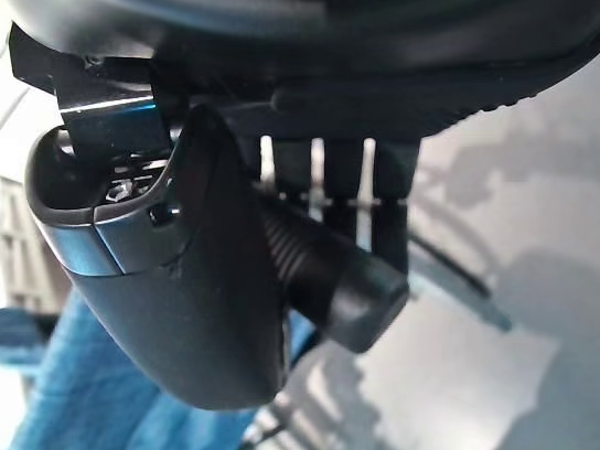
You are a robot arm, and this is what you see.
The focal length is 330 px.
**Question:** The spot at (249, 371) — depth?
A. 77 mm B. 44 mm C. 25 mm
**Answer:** A

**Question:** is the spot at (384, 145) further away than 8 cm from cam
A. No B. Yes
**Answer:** B

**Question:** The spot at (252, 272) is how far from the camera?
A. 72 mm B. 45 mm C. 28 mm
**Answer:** A

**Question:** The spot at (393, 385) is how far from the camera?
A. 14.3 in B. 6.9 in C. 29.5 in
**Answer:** C

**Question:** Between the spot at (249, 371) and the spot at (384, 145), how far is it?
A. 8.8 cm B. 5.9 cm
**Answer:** A

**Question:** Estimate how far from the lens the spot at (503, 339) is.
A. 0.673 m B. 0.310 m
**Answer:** A

